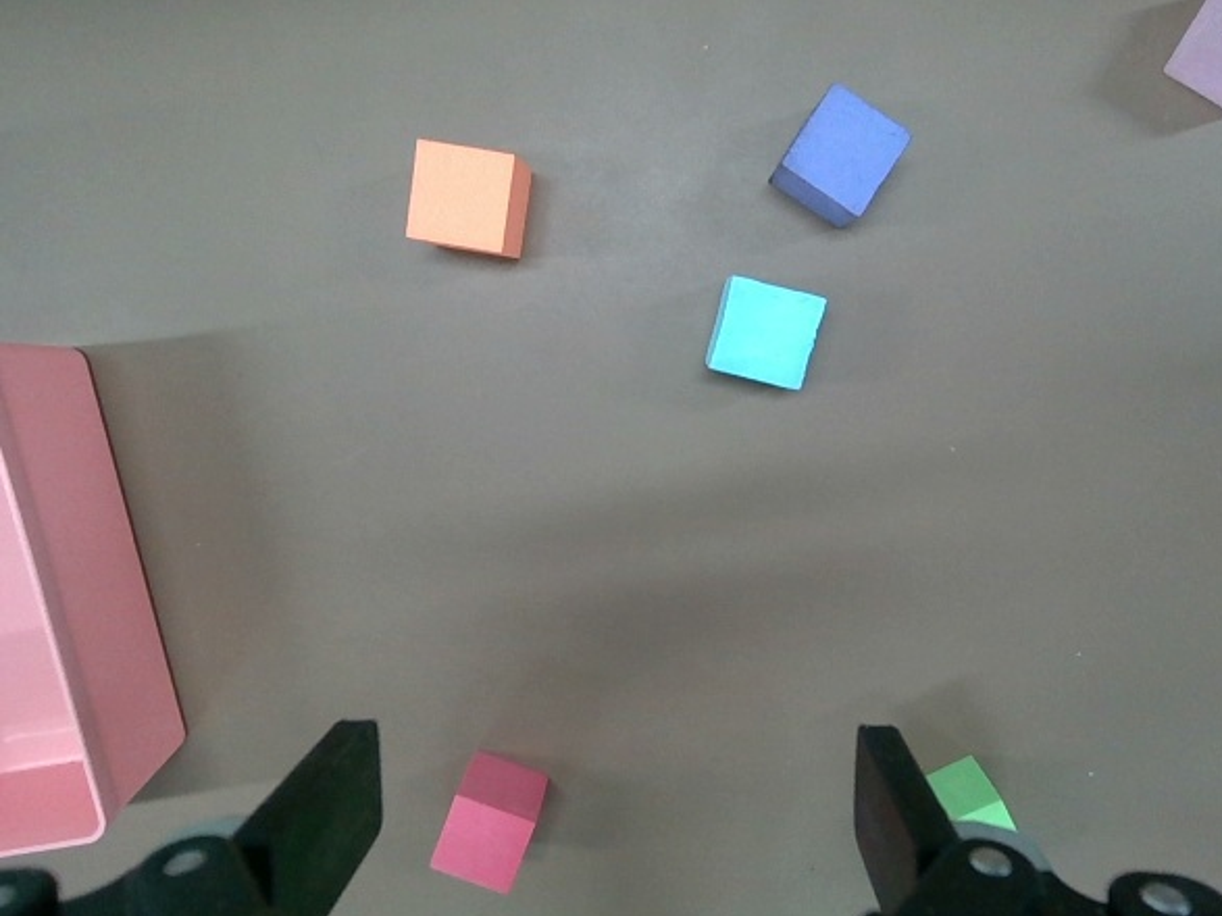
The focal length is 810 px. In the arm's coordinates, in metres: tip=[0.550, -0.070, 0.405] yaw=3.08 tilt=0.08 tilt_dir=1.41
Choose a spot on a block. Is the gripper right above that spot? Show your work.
Block: at (848, 146)
Spot straight below the gripper: (662, 430)
Gap right in the image ~ 0.117 m
Gap up in the image ~ 0.179 m
Image right, in the arm's axes = (cos(yaw), sin(yaw)) = (cos(3.08), sin(3.08)) = (-0.998, 0.062)
Image up, in the arm's axes = (-sin(yaw), cos(yaw)) = (-0.062, -0.998)
Move = gap right * image right + gap up * image up = 0.117 * (-0.998, 0.062) + 0.179 * (-0.062, -0.998) = (-0.128, -0.171) m
Target = tip + move = (0.550, -0.070) + (-0.128, -0.171) = (0.422, -0.241) m
Length of the move = sqrt((-0.128)**2 + (-0.171)**2) = 0.214 m
Lined up (within 0.02 m)? 0.214 >= 0.02, so no
